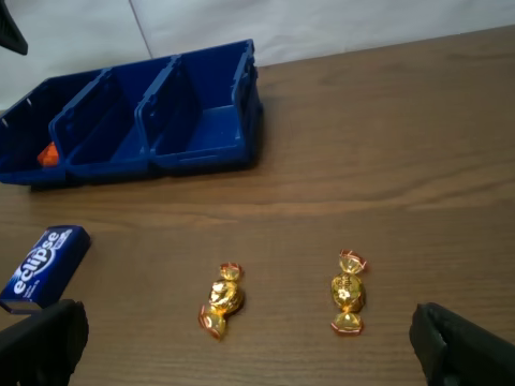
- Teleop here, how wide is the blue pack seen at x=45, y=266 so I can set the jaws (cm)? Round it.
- Something like 4 cm.
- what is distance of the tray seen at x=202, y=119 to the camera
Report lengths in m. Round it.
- The tray seen at x=202, y=119 sits about 0.46 m away.
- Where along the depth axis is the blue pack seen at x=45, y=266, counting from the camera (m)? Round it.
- 0.28 m.
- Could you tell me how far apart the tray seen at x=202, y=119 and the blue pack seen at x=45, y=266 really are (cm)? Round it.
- ~26 cm
